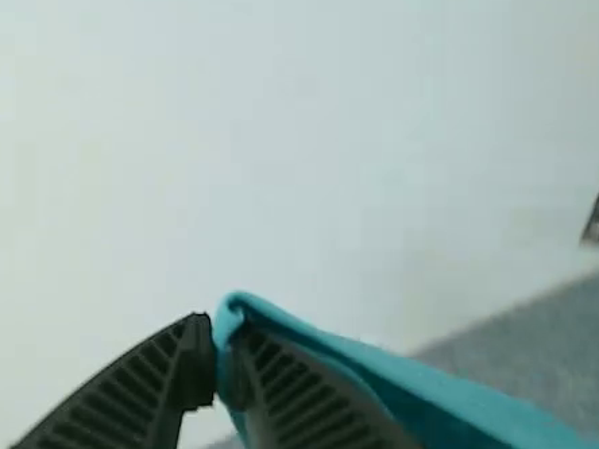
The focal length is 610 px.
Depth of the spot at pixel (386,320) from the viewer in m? About 0.601 metres
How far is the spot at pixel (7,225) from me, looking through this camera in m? About 0.514 metres
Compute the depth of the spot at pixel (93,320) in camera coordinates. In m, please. About 0.553 metres
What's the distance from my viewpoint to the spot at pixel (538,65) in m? About 0.537 metres
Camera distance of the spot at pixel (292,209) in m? About 0.547 metres
